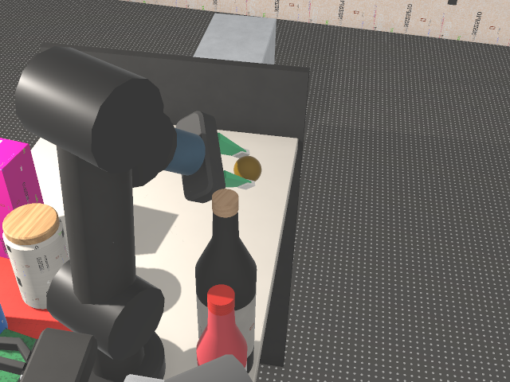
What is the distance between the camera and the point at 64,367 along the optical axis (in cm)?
59.9

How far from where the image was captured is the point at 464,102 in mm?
3020

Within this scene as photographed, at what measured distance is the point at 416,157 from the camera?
2.66 m

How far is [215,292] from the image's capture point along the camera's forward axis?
2.234 ft

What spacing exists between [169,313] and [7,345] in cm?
34.5

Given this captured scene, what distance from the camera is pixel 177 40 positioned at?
3.46m

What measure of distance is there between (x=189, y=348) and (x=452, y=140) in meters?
2.15

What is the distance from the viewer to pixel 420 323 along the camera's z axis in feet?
6.46

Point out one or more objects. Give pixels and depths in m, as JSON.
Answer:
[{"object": "bottle", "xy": [221, 329], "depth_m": 0.692}]

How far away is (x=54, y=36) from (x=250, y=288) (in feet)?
10.12

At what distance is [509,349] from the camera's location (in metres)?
1.90

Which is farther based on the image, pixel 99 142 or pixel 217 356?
pixel 217 356

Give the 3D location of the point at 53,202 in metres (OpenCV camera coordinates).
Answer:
(-0.367, 0.021, 1.143)

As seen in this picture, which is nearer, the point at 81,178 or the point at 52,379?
the point at 52,379

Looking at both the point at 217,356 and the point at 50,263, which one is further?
the point at 50,263

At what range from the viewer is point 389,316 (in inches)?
78.30

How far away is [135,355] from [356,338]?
1.22 metres

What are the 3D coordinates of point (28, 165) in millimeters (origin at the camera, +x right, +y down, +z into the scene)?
(-347, -40, 959)
